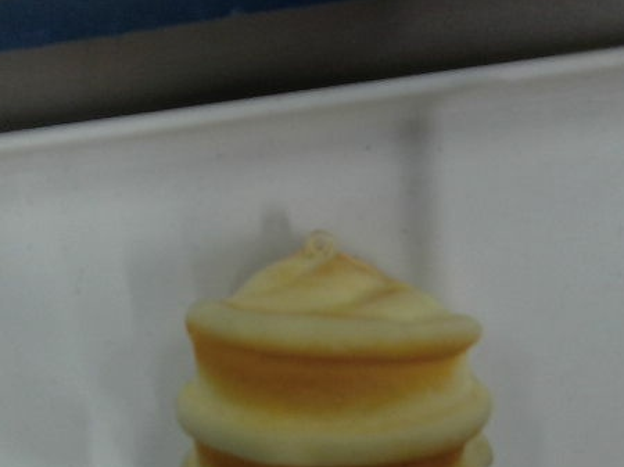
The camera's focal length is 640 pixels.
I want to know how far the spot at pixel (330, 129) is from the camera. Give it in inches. 5.4 in
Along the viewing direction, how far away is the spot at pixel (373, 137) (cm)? 13.7 cm
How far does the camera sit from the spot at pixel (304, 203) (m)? 0.141 m
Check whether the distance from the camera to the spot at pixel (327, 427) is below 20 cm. Yes
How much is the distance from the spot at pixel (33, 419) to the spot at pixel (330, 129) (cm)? 10.0 cm
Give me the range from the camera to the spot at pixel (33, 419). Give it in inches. 6.0 in
